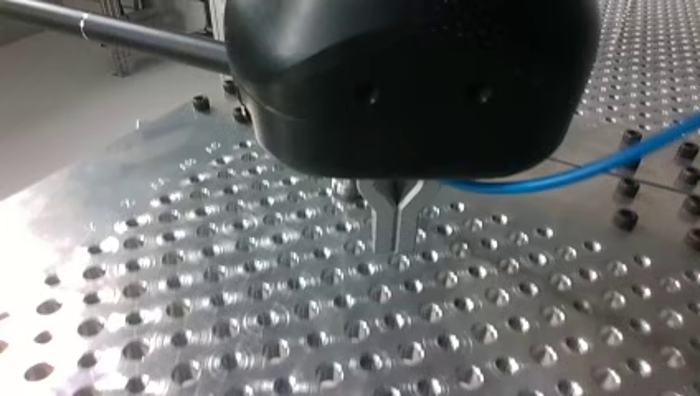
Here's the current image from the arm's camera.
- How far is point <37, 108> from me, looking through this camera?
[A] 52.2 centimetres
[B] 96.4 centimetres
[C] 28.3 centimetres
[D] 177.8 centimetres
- D
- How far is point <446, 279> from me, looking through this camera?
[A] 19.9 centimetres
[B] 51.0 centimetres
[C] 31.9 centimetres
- A
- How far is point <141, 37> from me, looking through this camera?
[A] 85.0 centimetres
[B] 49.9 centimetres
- B
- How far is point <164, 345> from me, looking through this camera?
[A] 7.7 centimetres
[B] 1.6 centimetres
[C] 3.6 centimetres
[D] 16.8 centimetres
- D
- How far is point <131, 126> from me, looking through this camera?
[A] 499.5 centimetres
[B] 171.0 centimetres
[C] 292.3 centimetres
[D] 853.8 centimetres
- B
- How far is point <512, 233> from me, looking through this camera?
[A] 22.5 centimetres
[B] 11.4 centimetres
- A
